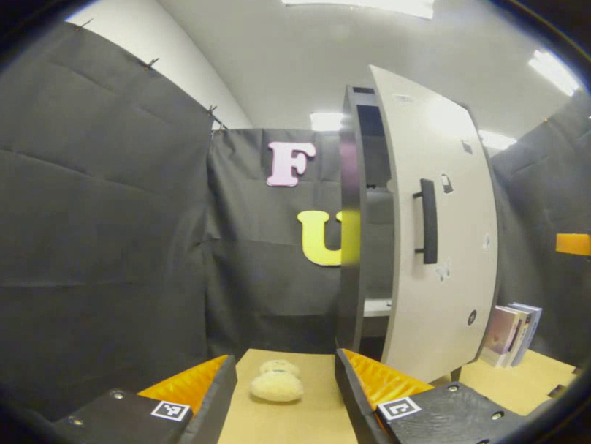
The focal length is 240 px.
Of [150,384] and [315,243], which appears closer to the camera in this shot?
[150,384]

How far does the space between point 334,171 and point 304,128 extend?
8.220ft

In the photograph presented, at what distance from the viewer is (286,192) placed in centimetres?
132.9

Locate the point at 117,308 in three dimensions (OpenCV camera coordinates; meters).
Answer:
(-0.616, 0.337, 0.589)

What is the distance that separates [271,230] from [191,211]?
0.440m

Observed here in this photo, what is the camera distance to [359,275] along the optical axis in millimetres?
479

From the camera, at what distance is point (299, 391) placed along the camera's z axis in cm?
49.1

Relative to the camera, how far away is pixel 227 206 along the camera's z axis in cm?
123.0

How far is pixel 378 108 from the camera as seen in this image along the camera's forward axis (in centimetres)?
58.8

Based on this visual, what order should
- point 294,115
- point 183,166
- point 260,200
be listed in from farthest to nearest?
1. point 294,115
2. point 260,200
3. point 183,166

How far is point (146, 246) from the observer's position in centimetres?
79.0

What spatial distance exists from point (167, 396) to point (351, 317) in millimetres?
525

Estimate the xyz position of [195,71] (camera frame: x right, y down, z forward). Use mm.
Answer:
(-908, -1659, 1643)

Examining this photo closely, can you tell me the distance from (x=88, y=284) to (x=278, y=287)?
861mm

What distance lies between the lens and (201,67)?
5.705ft

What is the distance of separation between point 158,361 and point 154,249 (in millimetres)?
558

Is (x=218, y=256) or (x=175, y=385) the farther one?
(x=218, y=256)

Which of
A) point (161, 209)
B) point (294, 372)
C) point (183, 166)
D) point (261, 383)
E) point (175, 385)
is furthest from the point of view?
point (183, 166)

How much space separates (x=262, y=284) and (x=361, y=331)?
2.410ft

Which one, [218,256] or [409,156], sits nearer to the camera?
[409,156]

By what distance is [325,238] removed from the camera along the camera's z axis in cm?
123.4

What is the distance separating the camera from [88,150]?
50.8 cm

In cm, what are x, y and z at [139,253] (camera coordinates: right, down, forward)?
(-59.8, 13.1, 74.5)
